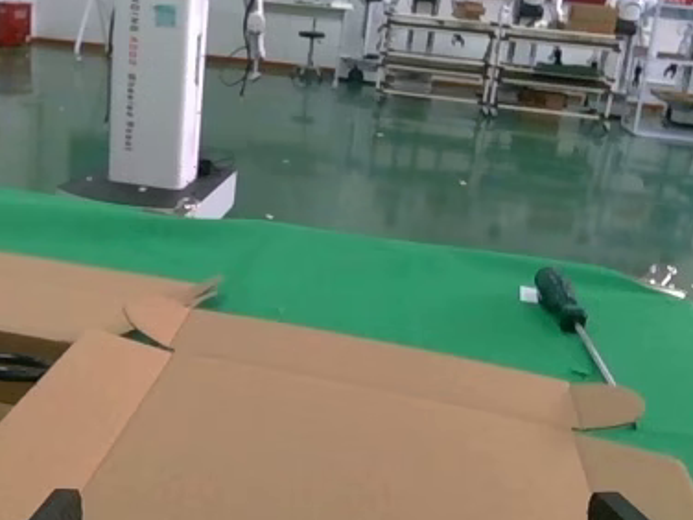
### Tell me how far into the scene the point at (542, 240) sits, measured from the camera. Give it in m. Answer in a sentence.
The camera is 3.42 metres from the point at (542, 240).

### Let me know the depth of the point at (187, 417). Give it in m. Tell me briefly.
Somewhere near 0.40 metres.

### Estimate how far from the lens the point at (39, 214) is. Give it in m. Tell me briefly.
0.77 metres or so.

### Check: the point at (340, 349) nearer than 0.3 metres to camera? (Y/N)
N

